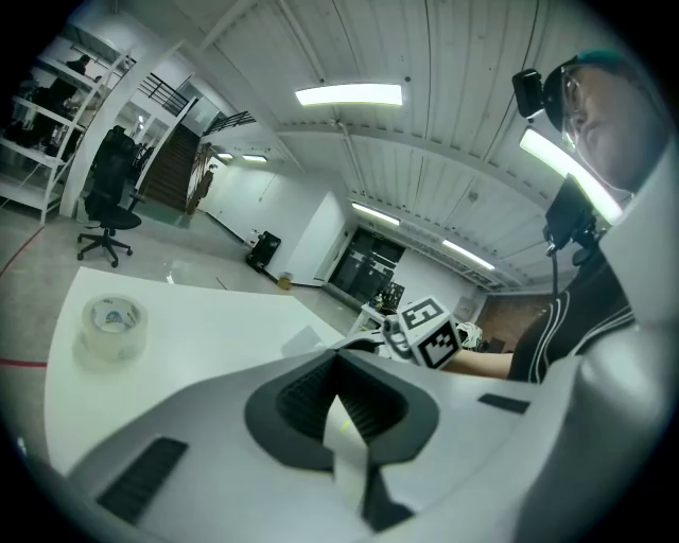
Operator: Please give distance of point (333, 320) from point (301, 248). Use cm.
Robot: Best guess: 142.9 centimetres.
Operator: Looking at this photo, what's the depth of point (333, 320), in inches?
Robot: The depth is 103.3 inches.
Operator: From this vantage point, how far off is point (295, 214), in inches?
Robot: The depth is 112.8 inches.
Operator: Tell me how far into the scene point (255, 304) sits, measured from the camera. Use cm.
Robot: That's 46.9 centimetres.
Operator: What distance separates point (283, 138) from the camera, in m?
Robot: Its depth is about 2.273 metres.
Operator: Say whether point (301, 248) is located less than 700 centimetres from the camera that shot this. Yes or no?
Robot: Yes
